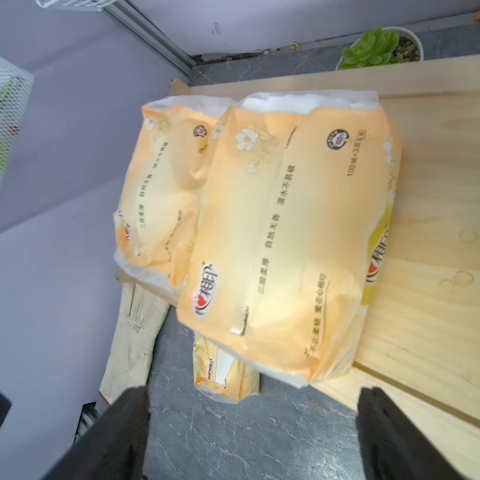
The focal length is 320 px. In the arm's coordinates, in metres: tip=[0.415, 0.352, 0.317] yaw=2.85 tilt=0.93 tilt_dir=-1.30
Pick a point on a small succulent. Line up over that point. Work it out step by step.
Small succulent: pixel (371, 52)
Spot straight below the gripper: (329, 381)
Gap right in the picture ≈ 0.009 m
Gap up in the picture ≈ 0.266 m
Picture right, in the arm's axes = (cos(yaw), sin(yaw)) = (cos(2.85), sin(2.85)) = (-0.958, 0.287)
Picture up, in the arm's axes = (-sin(yaw), cos(yaw)) = (-0.287, -0.958)
Move = gap right * picture right + gap up * picture up = 0.009 * (-0.958, 0.287) + 0.266 * (-0.287, -0.958) = (-0.085, -0.252) m
Goal = tip + move = (0.415, 0.352) + (-0.085, -0.252) = (0.330, 0.100) m
Length of the move = sqrt((-0.085)^2 + (-0.252)^2) = 0.266 m
Lined up to begin with (within 0.02 m)? 0.266 >= 0.02, so no
